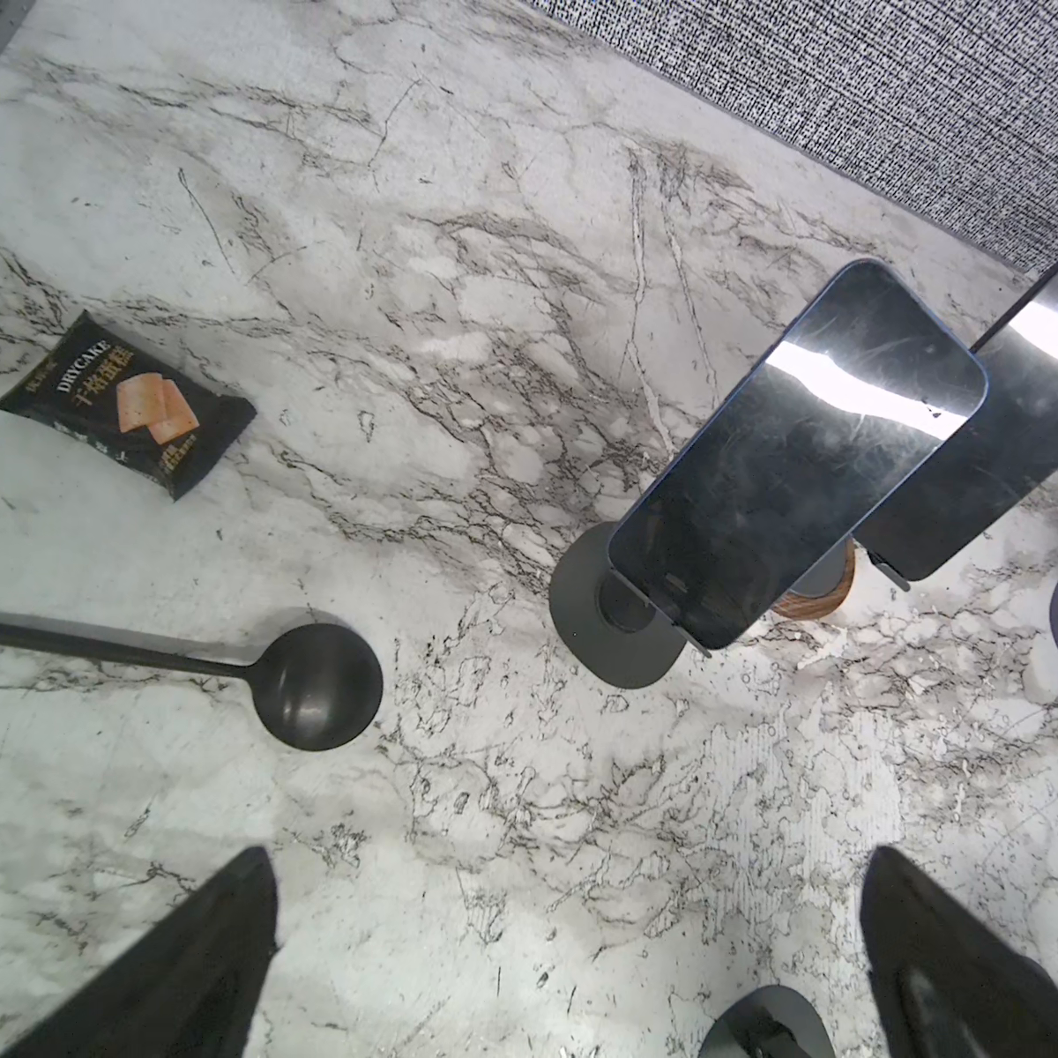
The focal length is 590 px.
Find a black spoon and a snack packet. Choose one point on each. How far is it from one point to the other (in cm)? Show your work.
Black spoon: pixel (314, 677), depth ≈ 23.9 cm
Snack packet: pixel (108, 394), depth ≈ 23.9 cm
Gap in the image plane ≈ 13.6 cm
Depth gap = 23.9 - 23.9 = 0.0 cm
Straight-line distance = sqrt(gap in the image plane^2 + depth gap^2) = sqrt(13.6^2 + 0.0^2) = 13.6 cm
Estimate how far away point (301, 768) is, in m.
0.244
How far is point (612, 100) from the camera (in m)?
0.419
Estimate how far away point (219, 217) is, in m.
0.295
